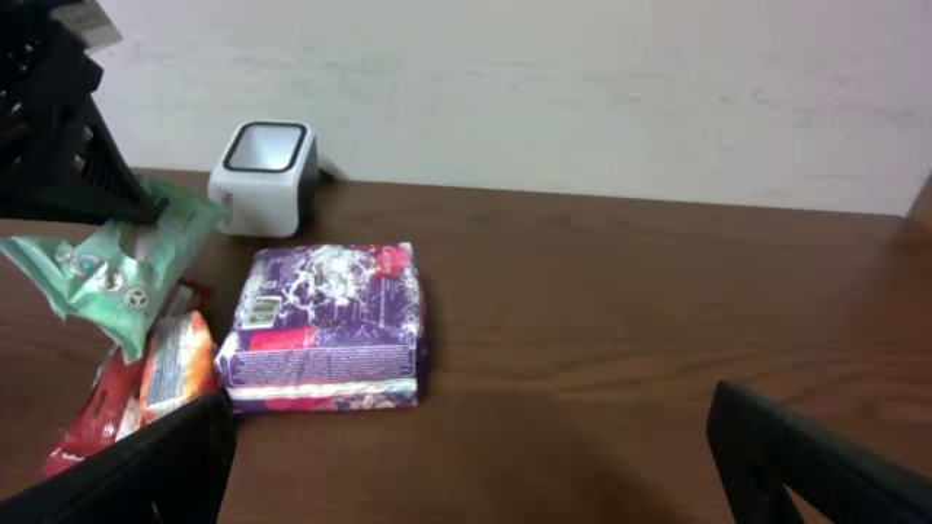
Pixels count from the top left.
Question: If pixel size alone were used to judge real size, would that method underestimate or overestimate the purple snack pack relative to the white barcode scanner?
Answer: overestimate

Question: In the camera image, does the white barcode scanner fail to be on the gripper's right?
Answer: yes

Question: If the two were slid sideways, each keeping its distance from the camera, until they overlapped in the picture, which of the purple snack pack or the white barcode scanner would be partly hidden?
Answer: the white barcode scanner

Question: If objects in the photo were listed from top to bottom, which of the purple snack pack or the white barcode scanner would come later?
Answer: the purple snack pack

